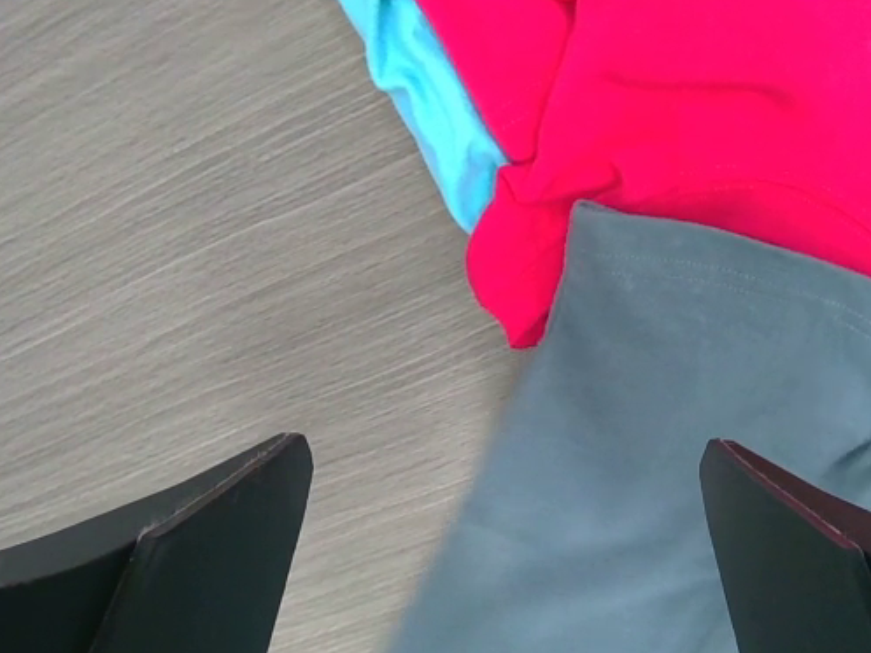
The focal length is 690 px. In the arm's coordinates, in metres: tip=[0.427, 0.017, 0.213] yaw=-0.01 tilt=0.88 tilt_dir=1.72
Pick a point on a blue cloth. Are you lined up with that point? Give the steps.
Blue cloth: pixel (410, 67)
Going straight down, the gripper lands at: (580, 404)
Gap right in the picture ≈ -0.055 m
Gap up in the picture ≈ 0.130 m
Picture right, in the arm's axes = (cos(yaw), sin(yaw)) = (cos(-0.01), sin(-0.01)) = (1.000, -0.010)
Picture up, in the arm's axes = (-sin(yaw), cos(yaw)) = (0.010, 1.000)
Move = gap right × picture right + gap up × picture up = -0.055 × (1.000, -0.010) + 0.130 × (0.010, 1.000) = (-0.054, 0.131) m
Target = tip + move = (0.427, 0.017) + (-0.054, 0.131) = (0.373, 0.148) m
Distance to move = √((-0.054)² + 0.131²) = 0.142 m
Lined up (within 0.02 m)? 0.142 ≥ 0.02, so no
